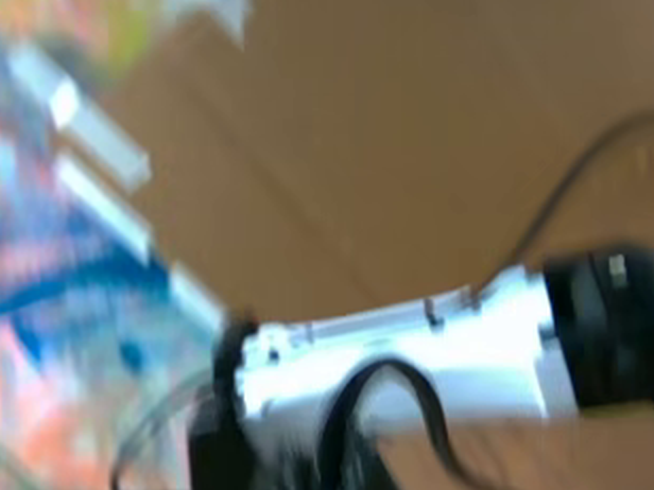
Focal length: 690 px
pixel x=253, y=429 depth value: 14.3 in
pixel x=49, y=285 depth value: 40.9 in
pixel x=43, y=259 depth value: 40.2 in
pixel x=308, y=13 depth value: 37.2 in
